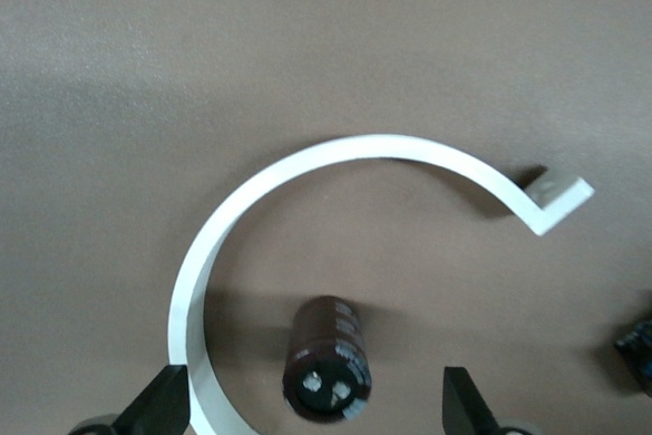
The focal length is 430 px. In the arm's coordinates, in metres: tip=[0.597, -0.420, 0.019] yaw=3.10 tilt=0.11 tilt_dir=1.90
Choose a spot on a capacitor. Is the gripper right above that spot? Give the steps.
Capacitor: pixel (326, 377)
Spot straight below the gripper: (316, 392)
Gap right in the image ≈ 0.004 m
Gap up in the image ≈ 0.016 m
Image right, in the arm's axes = (cos(yaw), sin(yaw)) = (cos(3.10), sin(3.10)) = (-0.999, 0.042)
Image up, in the arm's axes = (-sin(yaw), cos(yaw)) = (-0.042, -0.999)
Move = gap right × image right + gap up × image up = 0.004 × (-0.999, 0.042) + 0.016 × (-0.042, -0.999) = (-0.005, -0.016) m
Target = tip + move = (0.597, -0.420) + (-0.005, -0.016) = (0.592, -0.436) m
Distance to move = √((-0.005)² + (-0.016)²) = 0.017 m
Lined up (within 0.02 m)? 0.017 < 0.02, so yes
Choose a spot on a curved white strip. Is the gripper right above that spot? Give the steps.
Curved white strip: pixel (554, 195)
Spot straight below the gripper: (316, 392)
Gap right in the image ≈ 0.088 m
Gap up in the image ≈ 0.074 m
Image right, in the arm's axes = (cos(yaw), sin(yaw)) = (cos(3.10), sin(3.10)) = (-0.999, 0.042)
Image up, in the arm's axes = (-sin(yaw), cos(yaw)) = (-0.042, -0.999)
Move = gap right × image right + gap up × image up = 0.088 × (-0.999, 0.042) + 0.074 × (-0.042, -0.999) = (-0.091, -0.070) m
Target = tip + move = (0.597, -0.420) + (-0.091, -0.070) = (0.506, -0.490) m
Distance to move = √((-0.091)² + (-0.070)²) = 0.115 m
Lined up (within 0.02 m)? 0.115 ≥ 0.02, so no
